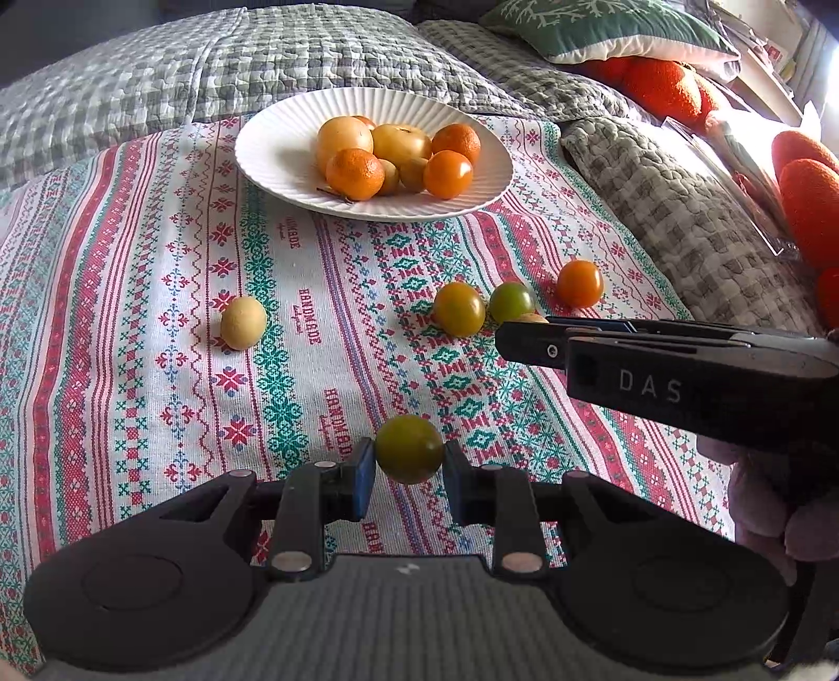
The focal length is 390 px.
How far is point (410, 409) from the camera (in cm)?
19.3
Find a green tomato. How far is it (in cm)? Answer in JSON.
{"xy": [409, 449], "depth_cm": 14.2}
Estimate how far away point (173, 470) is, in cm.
15.5
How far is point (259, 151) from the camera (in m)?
0.24
